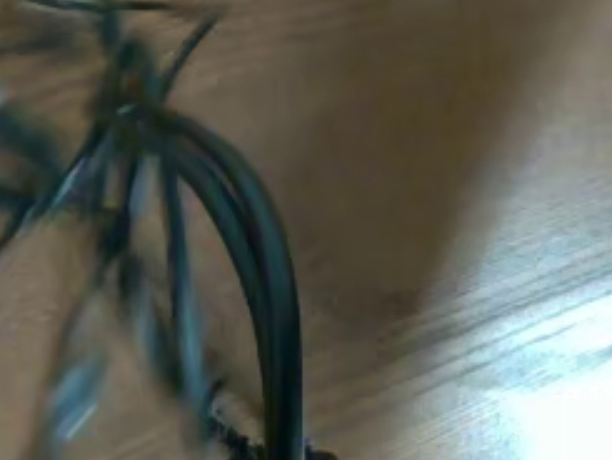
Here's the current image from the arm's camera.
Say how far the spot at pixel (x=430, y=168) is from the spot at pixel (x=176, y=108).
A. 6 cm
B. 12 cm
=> B
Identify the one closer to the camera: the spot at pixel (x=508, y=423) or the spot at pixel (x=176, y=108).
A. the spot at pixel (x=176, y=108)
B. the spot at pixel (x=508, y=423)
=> A
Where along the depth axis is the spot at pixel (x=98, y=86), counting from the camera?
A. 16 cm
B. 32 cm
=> B
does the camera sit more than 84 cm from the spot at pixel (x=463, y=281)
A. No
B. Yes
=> A
